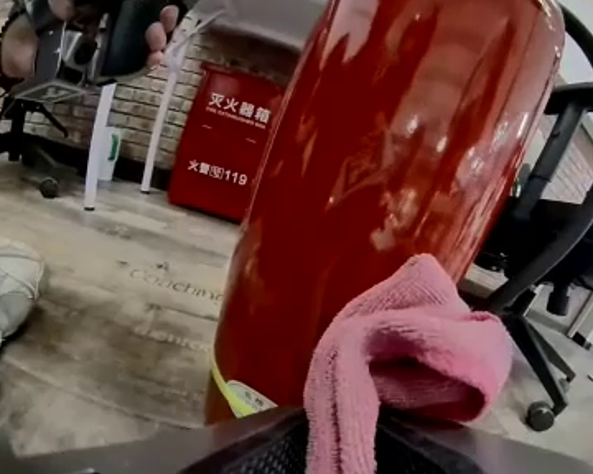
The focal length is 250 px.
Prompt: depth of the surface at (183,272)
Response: roughly 52.1 cm

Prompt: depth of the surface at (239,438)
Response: roughly 6.3 cm

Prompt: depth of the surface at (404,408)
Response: roughly 7.6 cm

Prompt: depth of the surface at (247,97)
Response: roughly 85.1 cm

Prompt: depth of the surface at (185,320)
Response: roughly 38.5 cm

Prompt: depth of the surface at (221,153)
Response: roughly 89.9 cm

